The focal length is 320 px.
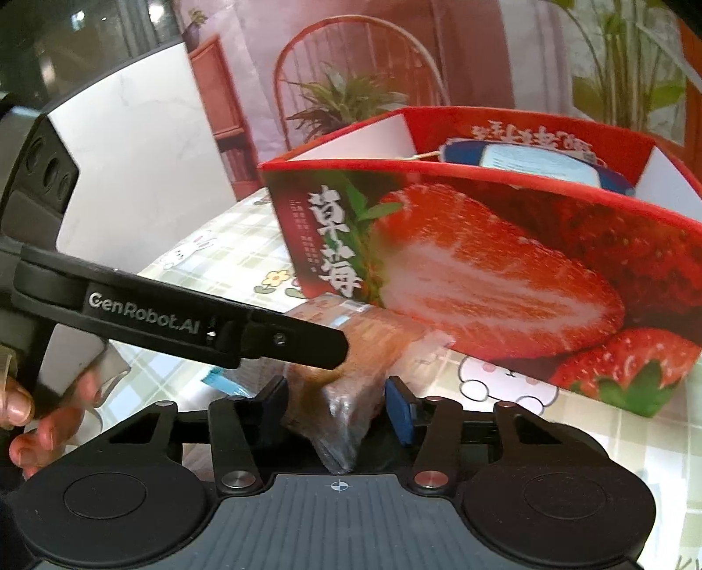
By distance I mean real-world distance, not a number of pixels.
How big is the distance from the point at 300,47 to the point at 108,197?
83.4cm

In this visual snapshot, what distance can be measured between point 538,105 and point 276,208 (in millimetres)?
425

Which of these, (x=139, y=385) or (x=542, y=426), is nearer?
(x=542, y=426)

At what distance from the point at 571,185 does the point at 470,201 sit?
0.169ft

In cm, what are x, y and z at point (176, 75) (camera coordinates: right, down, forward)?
(-54.4, -78.7, 81.4)

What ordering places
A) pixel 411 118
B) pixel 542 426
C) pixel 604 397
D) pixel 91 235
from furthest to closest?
pixel 91 235, pixel 411 118, pixel 604 397, pixel 542 426

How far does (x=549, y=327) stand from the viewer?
15.4 cm

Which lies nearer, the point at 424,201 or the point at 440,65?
the point at 424,201

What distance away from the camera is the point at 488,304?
176 millimetres

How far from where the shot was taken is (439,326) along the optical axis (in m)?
0.215

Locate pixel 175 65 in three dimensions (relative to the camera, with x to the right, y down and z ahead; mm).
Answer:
(-546, -822, 794)

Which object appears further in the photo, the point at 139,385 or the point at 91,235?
the point at 91,235

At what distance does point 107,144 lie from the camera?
0.819m

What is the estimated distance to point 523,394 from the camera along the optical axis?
0.588ft

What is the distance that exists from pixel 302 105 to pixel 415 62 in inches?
11.55

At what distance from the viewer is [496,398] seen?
184 mm

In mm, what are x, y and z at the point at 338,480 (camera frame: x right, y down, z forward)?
(0, 34, 58)

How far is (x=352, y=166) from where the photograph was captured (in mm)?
177

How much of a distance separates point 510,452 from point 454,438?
0.048 feet

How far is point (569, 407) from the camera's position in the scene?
0.161 m

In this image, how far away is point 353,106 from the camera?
1.827 feet

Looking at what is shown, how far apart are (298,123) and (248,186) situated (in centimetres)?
33.3

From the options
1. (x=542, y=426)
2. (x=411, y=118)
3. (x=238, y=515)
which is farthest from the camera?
(x=411, y=118)
